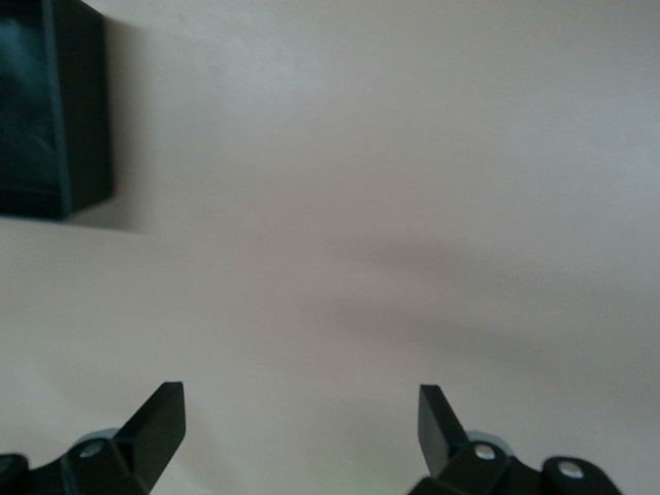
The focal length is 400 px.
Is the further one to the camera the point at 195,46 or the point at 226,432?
the point at 226,432

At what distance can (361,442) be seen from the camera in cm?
59.0

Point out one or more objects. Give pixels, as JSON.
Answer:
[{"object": "box", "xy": [52, 112]}]

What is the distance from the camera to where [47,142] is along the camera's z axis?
503 mm

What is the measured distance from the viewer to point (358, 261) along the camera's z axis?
20.42 inches

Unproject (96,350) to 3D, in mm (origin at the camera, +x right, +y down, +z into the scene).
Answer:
(-348, 149, 582)

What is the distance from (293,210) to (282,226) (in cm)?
2.5

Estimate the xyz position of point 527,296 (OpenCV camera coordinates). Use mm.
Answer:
(252, 61, 514)

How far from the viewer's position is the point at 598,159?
46.5 centimetres

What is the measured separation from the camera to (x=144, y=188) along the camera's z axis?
0.51 metres

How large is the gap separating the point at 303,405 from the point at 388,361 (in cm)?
14.3

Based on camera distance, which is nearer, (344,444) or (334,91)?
(334,91)

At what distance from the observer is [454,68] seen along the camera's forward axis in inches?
17.78

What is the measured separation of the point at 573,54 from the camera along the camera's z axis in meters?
0.44

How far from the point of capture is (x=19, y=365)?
600mm

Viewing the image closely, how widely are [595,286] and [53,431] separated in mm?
825

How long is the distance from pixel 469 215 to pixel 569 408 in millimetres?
316

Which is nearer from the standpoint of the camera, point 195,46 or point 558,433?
point 195,46
